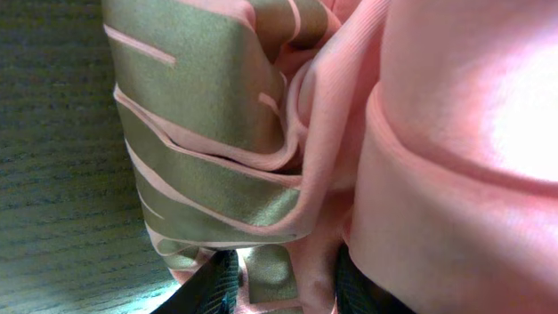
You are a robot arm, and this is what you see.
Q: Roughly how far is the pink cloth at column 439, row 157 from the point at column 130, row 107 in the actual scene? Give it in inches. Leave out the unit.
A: 2.7
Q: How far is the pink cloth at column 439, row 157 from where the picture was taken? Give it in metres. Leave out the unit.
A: 0.056
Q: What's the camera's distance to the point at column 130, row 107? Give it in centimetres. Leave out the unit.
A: 7.0
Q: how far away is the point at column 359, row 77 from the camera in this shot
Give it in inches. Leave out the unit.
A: 2.7
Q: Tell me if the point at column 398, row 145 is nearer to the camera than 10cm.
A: yes
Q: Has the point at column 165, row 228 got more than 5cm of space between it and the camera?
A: yes
